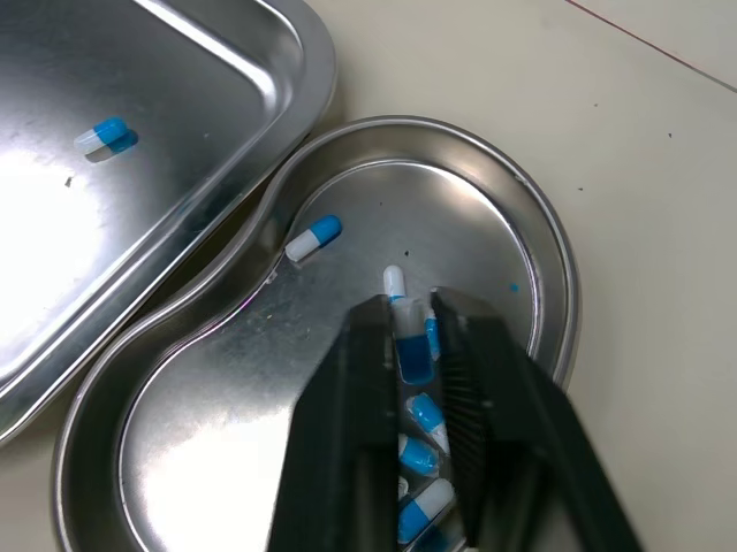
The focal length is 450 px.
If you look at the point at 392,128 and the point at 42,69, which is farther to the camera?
the point at 42,69

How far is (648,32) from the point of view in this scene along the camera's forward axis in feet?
0.65

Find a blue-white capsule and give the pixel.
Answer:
(411, 344)

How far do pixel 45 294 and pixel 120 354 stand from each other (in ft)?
0.17

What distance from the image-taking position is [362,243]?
0.16 m

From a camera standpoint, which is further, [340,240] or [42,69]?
[42,69]

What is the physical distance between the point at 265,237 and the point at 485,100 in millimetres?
107

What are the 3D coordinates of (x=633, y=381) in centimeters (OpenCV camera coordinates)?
(8.8, 3.5, 14.8)

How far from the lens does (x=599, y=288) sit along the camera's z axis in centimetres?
15.8

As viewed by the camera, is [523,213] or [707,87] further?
[707,87]

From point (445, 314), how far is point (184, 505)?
10.4 cm

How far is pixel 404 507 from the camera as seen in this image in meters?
0.13

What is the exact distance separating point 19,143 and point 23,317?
75mm

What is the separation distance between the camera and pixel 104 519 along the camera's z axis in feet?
0.41

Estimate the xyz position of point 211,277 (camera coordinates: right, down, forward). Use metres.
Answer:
(-0.049, 0.000, 0.138)

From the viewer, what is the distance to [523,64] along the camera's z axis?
19.1 centimetres

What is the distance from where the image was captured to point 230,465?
139 millimetres

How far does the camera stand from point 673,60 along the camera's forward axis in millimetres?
194
